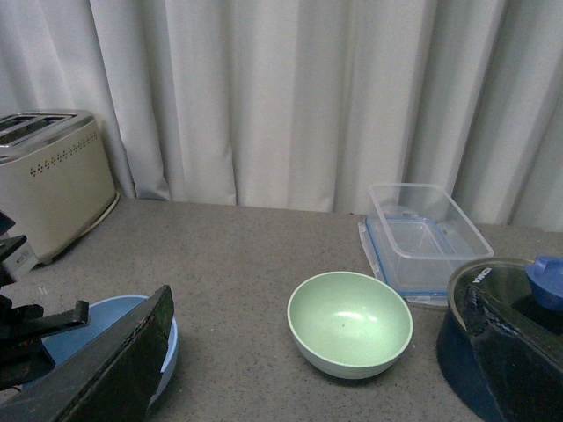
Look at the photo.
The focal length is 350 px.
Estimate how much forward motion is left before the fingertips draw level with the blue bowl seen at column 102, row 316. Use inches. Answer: Close to 7.6 in.
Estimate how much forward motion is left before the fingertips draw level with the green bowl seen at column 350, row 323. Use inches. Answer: Close to 9.1 in.
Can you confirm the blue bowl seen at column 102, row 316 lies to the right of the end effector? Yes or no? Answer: no
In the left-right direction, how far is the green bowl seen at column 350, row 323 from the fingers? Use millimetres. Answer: Around 76 mm right.
